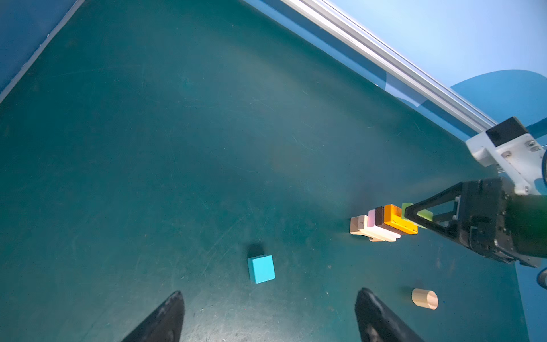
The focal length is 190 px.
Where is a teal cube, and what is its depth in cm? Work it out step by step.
Pixel: (261, 264)
Opposite edges: (249, 271), (273, 267)
Size in pixels = sqrt((273 - 249)**2 + (271 - 267)**2) = 24 px
Real size ~ 3.4 cm
Depth = focal length * real size / size in pixels = 190 * 3.4 / 24 = 26.9 cm
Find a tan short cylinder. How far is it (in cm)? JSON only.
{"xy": [424, 297], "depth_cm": 36.2}
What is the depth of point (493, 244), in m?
0.173
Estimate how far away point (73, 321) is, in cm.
20.8
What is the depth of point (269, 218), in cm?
31.5
